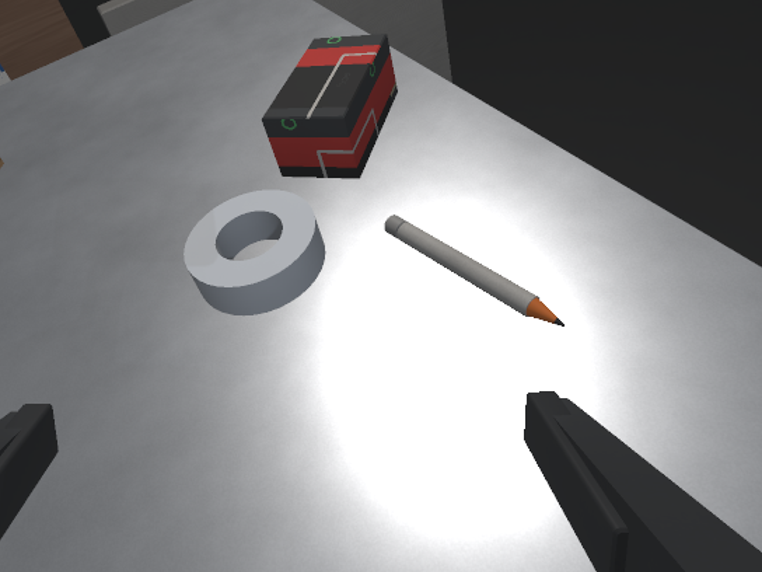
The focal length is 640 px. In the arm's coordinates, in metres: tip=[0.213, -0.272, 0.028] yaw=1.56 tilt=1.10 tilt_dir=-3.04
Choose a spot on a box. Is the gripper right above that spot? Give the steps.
Box: at (332, 107)
Where the gripper would land, going straight down: (358, 554)
Error right in the picture ~ 0.008 m (as if seen from straight overhead; perspective puts the point's pixel left of the landing spot)
Error up in the picture ~ 0.192 m
Picture right, in the arm's axes = (cos(yaw), sin(yaw)) = (cos(1.56), sin(1.56)) = (0.011, 1.000)
Picture up, in the arm's axes = (-sin(yaw), cos(yaw)) = (-1.000, 0.011)
Move = error right * picture right + error up * picture up = 0.008 * (0.011, 1.000) + 0.192 * (-1.000, 0.011) = (-0.192, 0.010) m
Target = tip + move = (0.213, -0.272) + (-0.192, 0.010) = (0.021, -0.262) m
Length of the move = sqrt((-0.192)**2 + 0.010**2) = 0.192 m
Lined up (within 0.02 m)? 0.192 >= 0.02, so no
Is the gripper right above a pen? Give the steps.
Pen: at (471, 271)
Where the gripper would land, going straight down: (358, 554)
Error right in the picture ~ 0.054 m
Error up in the picture ~ 0.099 m
Picture right, in the arm's axes = (cos(yaw), sin(yaw)) = (cos(1.56), sin(1.56)) = (0.011, 1.000)
Picture up, in the arm's axes = (-sin(yaw), cos(yaw)) = (-1.000, 0.011)
Move = error right * picture right + error up * picture up = 0.054 * (0.011, 1.000) + 0.099 * (-1.000, 0.011) = (-0.098, 0.055) m
Target = tip + move = (0.213, -0.272) + (-0.098, 0.055) = (0.115, -0.217) m
Length of the move = sqrt((-0.098)**2 + 0.055**2) = 0.112 m
Lined up (within 0.02 m)? 0.112 >= 0.02, so no
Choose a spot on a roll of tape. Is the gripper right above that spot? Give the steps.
Roll of tape: at (265, 272)
Where the gripper would land, going straight down: (358, 554)
Error right in the picture ~ -0.029 m
Error up in the picture ~ 0.108 m
Picture right, in the arm's axes = (cos(yaw), sin(yaw)) = (cos(1.56), sin(1.56)) = (0.011, 1.000)
Picture up, in the arm's axes = (-sin(yaw), cos(yaw)) = (-1.000, 0.011)
Move = error right * picture right + error up * picture up = -0.029 * (0.011, 1.000) + 0.108 * (-1.000, 0.011) = (-0.108, -0.028) m
Target = tip + move = (0.213, -0.272) + (-0.108, -0.028) = (0.105, -0.300) m
Length of the move = sqrt((-0.108)**2 + (-0.028)**2) = 0.112 m
Lined up (within 0.02 m)? 0.112 >= 0.02, so no
